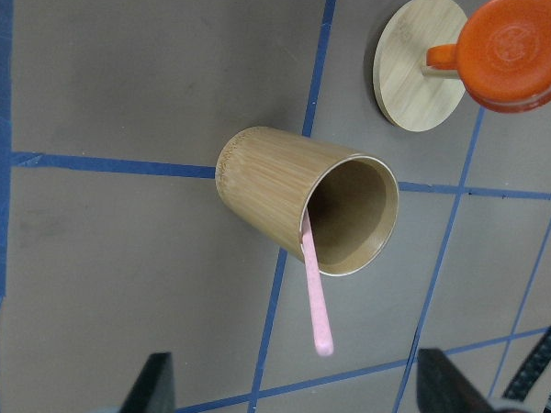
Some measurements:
Query: gripper to the orange cup: go left or go right?
Result: right
Query: How far past the fingertips, in the pointing direction, is the orange cup? (Unit: metres) Leave out the unit.
Result: 0.118
Query: Give the vertical distance between the gripper's pointing direction and the orange cup in the hand-mounted camera view. (Unit: metres)
Result: up by 0.143
